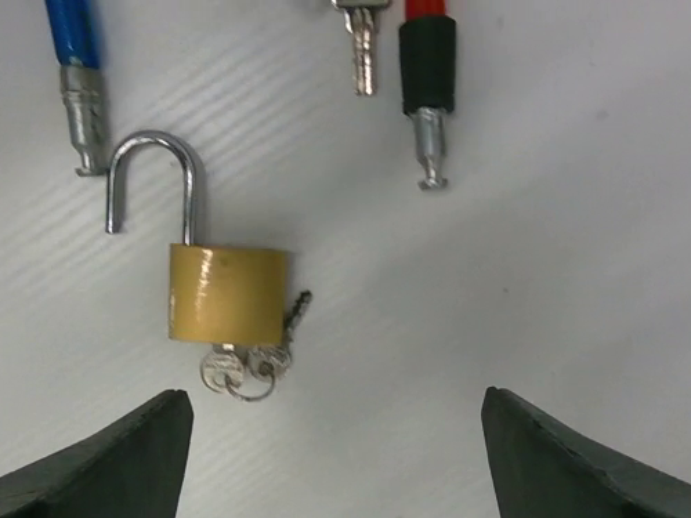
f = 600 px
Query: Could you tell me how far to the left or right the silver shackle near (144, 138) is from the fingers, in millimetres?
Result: 60mm to the left.
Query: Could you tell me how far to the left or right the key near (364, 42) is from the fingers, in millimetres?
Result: 8mm to the right.
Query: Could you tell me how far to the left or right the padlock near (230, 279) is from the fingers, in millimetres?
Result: 33mm to the left.
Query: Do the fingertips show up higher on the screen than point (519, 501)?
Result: Yes.
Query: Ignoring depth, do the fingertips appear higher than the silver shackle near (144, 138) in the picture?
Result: No.
